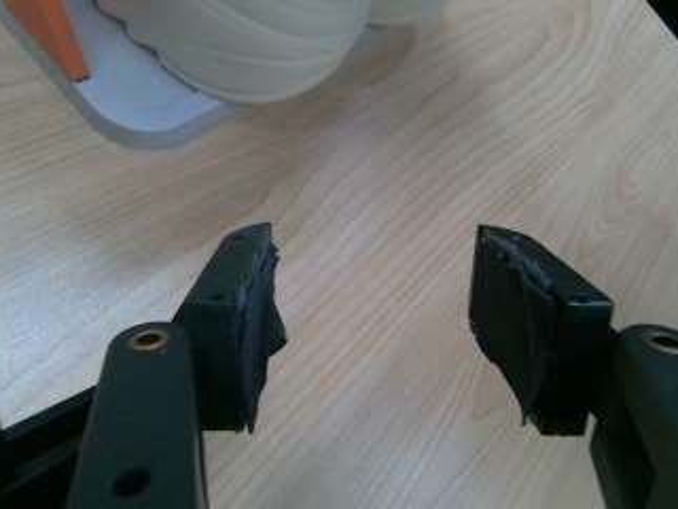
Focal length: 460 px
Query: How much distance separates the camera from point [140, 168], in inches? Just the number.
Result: 6.8
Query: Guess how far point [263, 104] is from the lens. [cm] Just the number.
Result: 20.8
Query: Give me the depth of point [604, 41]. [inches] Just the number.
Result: 15.4
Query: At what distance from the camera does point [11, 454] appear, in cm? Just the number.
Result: 6.0
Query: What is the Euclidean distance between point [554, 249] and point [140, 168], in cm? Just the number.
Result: 21.9
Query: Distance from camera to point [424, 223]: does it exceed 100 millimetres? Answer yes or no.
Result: yes
